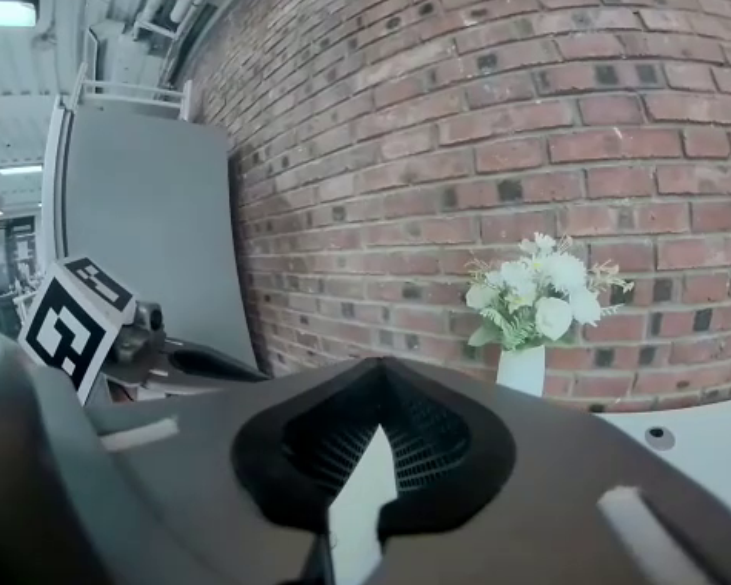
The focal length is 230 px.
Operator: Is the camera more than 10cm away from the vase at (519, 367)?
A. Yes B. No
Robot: A. Yes
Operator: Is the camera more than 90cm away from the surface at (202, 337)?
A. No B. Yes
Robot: A. No
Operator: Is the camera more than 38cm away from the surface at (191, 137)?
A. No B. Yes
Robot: B. Yes
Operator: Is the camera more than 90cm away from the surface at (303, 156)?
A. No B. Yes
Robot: A. No
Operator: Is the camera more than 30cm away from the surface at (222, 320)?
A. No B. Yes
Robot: B. Yes
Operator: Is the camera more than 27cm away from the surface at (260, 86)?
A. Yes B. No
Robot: A. Yes
